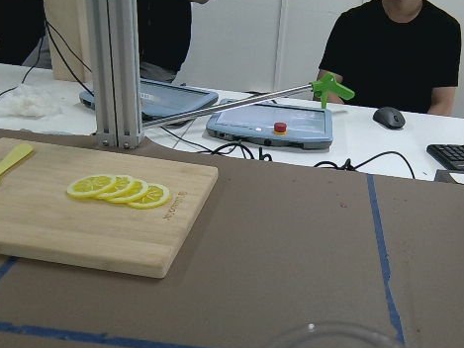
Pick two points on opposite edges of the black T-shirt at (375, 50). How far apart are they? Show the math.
Physical span: about 46.7 cm
Endpoints: (327, 45), (459, 60)
Span in pixels = sqrt((459 - 327)^2 + (60 - 45)^2) = 133 px
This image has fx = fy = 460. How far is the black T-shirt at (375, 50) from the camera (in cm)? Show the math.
Depth = focal length * physical span / span in pixels = 460 * 46.7 / 133 = 161.5 cm
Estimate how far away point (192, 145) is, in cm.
101.4
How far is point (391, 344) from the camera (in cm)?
42.8
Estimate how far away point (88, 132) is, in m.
1.023
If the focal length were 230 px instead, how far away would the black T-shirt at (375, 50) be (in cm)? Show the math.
Depth = focal length * physical span / span in pixels = 230 * 46.7 / 133 = 80.8 cm
